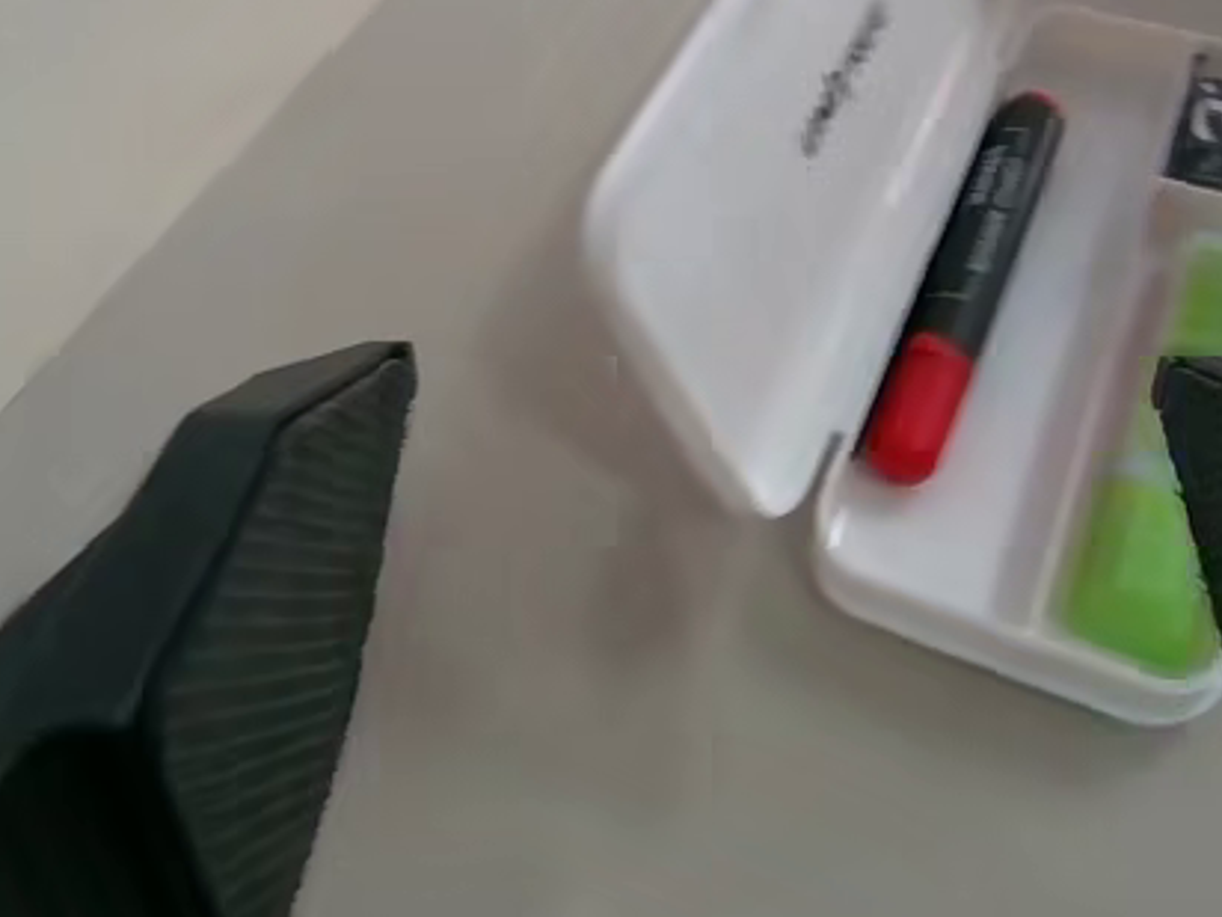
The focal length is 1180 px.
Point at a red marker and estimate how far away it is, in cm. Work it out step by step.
Location: (912, 419)
Opposite edges: (925, 271), (997, 299)
Apparent span = sqrt((997 - 925)^2 + (299 - 271)^2) = 77 px
Real span ≈ 1.7 cm
Distance from the camera = focal length * real span / apparent span = 1180 * 1.7 / 77 = 26.1 cm
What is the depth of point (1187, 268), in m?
0.272
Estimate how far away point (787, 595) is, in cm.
23.4
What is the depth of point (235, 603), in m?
0.065
